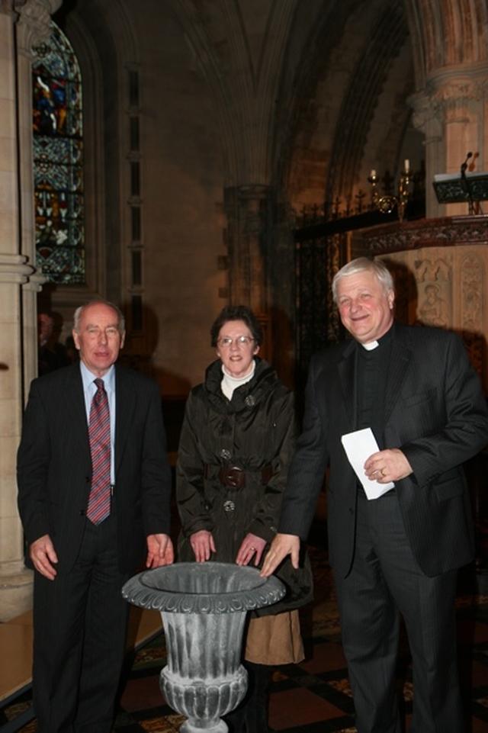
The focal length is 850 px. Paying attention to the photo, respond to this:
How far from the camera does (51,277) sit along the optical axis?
12055mm

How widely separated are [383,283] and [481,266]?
4.06m

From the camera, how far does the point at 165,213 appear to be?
12.1 metres

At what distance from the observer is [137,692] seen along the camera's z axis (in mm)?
3941

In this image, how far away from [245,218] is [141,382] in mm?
9378

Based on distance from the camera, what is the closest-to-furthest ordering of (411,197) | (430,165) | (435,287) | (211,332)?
(211,332), (435,287), (430,165), (411,197)

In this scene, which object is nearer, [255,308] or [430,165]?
[430,165]

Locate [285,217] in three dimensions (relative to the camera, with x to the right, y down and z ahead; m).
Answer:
(0.61, -2.17, 12.38)

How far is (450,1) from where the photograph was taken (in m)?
7.80

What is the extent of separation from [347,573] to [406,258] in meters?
3.95

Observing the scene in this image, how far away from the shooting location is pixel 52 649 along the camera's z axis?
3.00 meters

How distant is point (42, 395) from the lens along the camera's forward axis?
3.06 metres

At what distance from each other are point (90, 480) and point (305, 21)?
10.3m

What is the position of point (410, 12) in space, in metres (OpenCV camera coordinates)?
(1.62, -3.44, 8.24)

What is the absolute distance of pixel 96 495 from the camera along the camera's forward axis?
3033 mm

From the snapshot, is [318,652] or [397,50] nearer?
[318,652]

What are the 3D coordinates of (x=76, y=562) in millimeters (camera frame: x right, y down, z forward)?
(-592, 693, 2996)

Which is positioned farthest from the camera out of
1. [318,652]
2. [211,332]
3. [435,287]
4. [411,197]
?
[411,197]

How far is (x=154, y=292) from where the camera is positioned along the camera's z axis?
11930 mm

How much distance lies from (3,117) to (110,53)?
746 cm

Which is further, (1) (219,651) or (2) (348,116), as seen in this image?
(2) (348,116)

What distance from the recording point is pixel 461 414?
2.62 meters

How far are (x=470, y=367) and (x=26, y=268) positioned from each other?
10.5 ft
